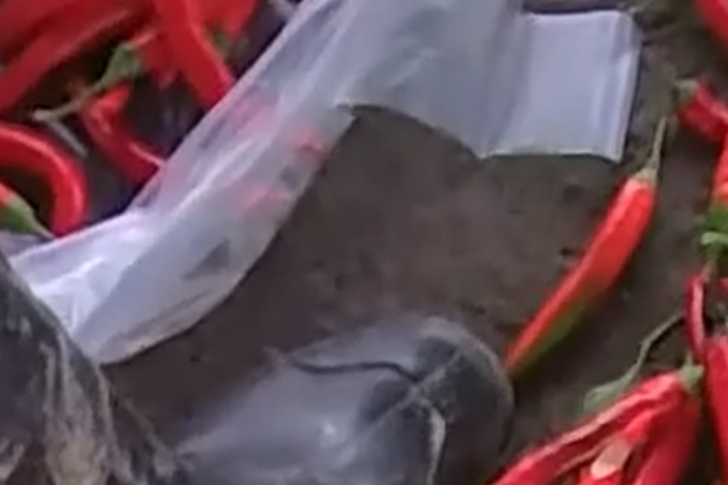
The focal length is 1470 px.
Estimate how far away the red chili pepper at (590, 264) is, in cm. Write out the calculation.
Edge pixels: (667, 130), (506, 369)
Actual size ≈ 12.4 cm
Size in the image = √((667 - 506)² + (369 - 130)²) = 288 px
Depth = focal length × actual size / size in the image = 1470 × 12.4 / 288 = 63.3 cm
